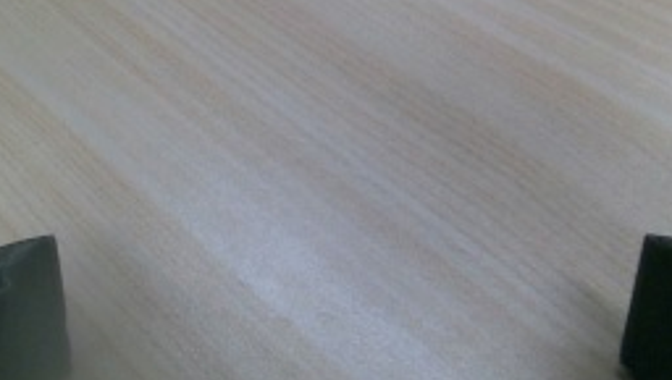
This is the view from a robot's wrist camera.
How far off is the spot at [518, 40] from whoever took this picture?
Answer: Roughly 0.136 m from the viewpoint.
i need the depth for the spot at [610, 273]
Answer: The camera is 0.108 m from the spot at [610, 273].
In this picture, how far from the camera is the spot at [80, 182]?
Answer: It's roughly 0.110 m from the lens.
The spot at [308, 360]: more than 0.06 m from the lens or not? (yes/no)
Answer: yes
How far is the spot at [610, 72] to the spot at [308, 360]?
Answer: About 0.093 m.
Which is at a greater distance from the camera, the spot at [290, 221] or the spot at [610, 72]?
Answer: Farther: the spot at [610, 72]
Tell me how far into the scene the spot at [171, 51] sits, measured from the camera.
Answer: 0.128 m.
